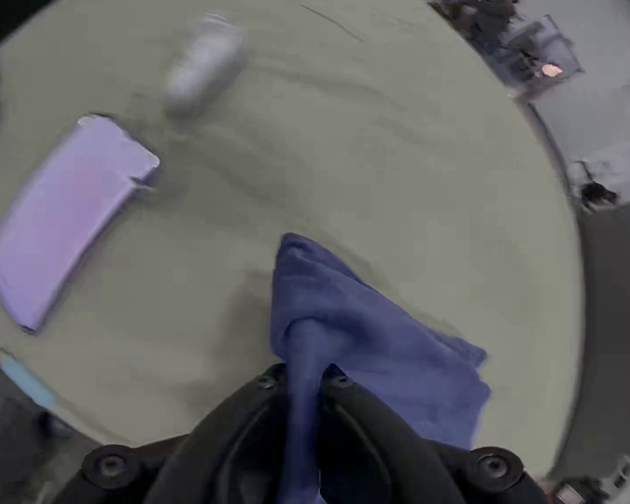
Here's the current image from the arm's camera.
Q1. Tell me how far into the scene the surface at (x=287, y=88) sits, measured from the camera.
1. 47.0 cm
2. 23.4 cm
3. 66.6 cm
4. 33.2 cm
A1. 2. 23.4 cm

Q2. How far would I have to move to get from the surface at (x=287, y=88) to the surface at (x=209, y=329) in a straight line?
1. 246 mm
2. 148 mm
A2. 1. 246 mm

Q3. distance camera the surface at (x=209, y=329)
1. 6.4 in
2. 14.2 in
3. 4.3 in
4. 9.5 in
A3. 1. 6.4 in

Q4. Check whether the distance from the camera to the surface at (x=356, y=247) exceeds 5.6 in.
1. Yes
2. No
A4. 1. Yes

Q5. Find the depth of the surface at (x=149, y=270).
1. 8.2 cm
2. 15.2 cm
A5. 2. 15.2 cm

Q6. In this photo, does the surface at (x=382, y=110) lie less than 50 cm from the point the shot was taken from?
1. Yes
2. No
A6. 1. Yes

